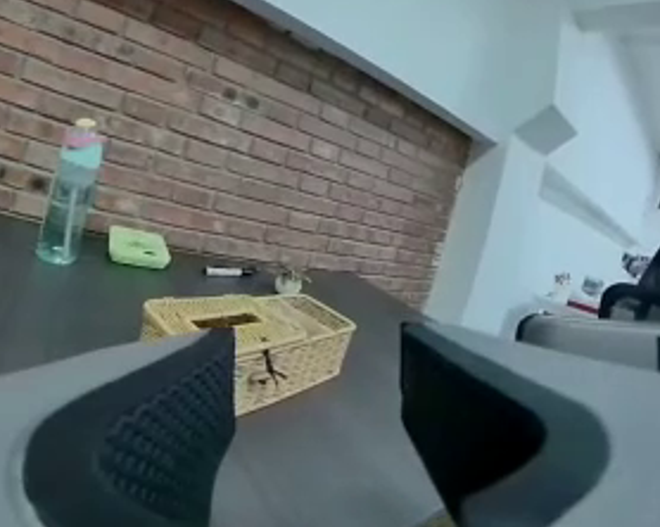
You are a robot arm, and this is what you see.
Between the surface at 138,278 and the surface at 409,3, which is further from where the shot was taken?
The surface at 409,3
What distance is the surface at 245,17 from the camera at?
0.788 m
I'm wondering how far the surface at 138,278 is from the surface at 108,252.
0.130 m
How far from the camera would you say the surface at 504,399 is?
0.068 m
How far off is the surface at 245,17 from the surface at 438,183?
1.032 m
